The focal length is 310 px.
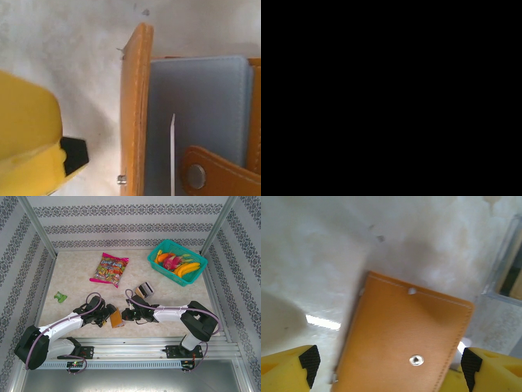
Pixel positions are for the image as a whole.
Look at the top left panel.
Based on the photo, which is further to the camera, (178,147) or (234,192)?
(178,147)

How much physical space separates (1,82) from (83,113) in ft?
0.433

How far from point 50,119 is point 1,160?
1.9 centimetres

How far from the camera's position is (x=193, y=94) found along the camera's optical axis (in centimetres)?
12.1

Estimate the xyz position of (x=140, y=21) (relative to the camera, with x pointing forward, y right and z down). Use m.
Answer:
(0.164, 0.006, -0.040)

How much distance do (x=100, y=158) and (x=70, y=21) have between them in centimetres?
9.6

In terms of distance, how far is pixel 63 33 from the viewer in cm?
23.0

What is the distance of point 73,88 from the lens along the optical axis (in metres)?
0.222

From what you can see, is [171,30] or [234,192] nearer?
[234,192]

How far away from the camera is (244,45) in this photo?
0.382 feet

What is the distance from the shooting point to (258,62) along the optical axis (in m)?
0.108

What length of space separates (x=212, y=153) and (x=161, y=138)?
28 mm

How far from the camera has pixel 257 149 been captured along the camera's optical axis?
10.7 centimetres

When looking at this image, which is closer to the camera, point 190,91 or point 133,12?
point 190,91

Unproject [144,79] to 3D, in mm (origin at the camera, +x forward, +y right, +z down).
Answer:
(101, 5, -6)

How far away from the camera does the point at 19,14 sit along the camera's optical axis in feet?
0.957

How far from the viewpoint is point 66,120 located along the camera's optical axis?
0.762 feet

